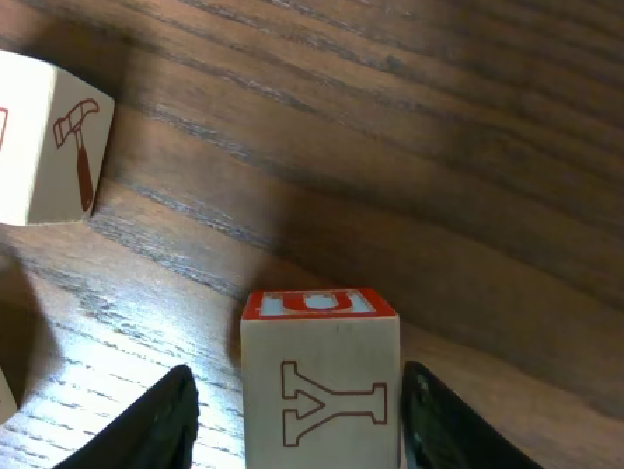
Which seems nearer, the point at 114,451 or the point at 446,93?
the point at 114,451

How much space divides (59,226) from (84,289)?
0.66 inches

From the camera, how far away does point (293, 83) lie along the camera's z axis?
0.110 m

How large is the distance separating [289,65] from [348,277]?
5.3 centimetres

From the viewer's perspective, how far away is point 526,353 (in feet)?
0.382

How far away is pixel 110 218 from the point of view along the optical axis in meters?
0.110

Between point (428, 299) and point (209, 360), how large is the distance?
5.7 cm

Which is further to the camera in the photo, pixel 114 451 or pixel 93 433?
pixel 93 433

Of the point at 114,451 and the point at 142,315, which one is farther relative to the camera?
the point at 142,315

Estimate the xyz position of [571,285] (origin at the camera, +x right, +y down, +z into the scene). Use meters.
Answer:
(0.065, 0.013, 0.116)

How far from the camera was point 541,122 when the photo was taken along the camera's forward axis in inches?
4.44

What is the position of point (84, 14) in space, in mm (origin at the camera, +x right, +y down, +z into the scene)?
(-55, -53, 106)

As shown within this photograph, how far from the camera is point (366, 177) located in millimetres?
112

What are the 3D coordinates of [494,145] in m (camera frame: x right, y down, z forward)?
(0.044, -0.022, 0.113)

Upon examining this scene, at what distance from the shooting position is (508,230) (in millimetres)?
114

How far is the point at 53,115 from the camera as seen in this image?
0.081m

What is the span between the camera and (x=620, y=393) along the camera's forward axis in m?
0.118

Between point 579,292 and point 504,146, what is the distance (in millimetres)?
41

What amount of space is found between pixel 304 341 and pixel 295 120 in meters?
0.055

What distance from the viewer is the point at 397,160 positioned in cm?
11.2

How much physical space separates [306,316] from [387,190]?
43mm
